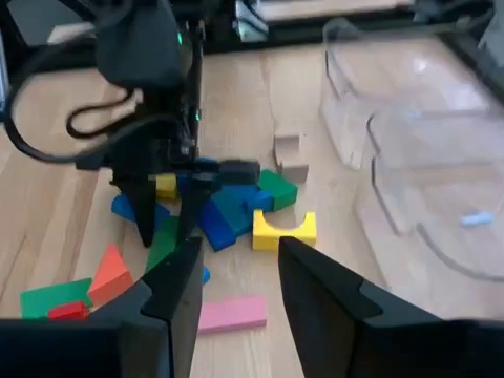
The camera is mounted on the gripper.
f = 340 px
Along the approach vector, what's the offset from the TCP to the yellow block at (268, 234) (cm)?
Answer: 19.5 centimetres
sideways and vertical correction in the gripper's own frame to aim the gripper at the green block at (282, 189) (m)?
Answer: 0.066 metres right, 0.072 metres down
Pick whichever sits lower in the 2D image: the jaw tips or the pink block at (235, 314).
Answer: the pink block at (235, 314)
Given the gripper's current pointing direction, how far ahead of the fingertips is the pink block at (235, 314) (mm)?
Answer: 146 millimetres
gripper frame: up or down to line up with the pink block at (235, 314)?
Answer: down
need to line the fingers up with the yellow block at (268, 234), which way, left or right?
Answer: right
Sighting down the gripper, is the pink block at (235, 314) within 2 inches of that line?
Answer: no
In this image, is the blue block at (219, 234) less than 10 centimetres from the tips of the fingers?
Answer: no
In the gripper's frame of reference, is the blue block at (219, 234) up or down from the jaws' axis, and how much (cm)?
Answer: 11.0 centimetres down
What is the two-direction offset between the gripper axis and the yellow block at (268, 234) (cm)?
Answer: 4.4 centimetres right, 9.8 centimetres down
